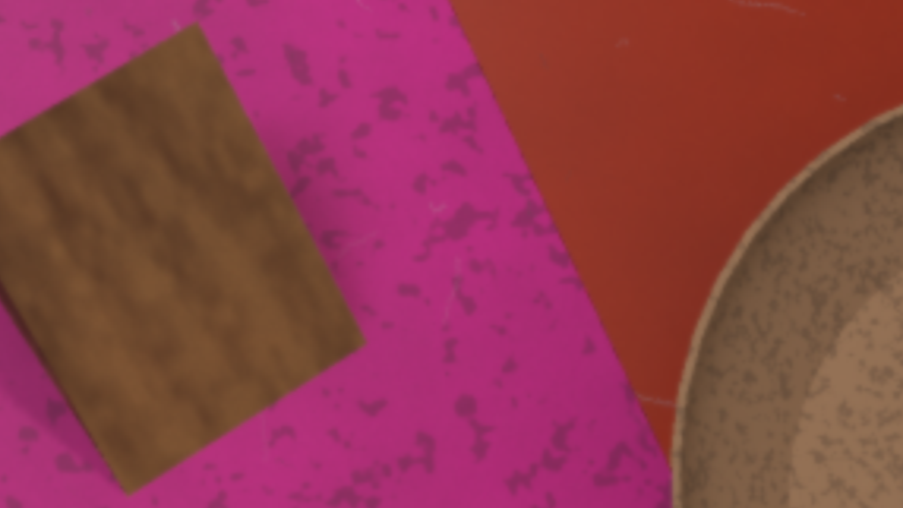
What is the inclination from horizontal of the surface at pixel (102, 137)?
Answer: 35 degrees
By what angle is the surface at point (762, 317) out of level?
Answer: 34 degrees
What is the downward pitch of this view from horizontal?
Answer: 69 degrees
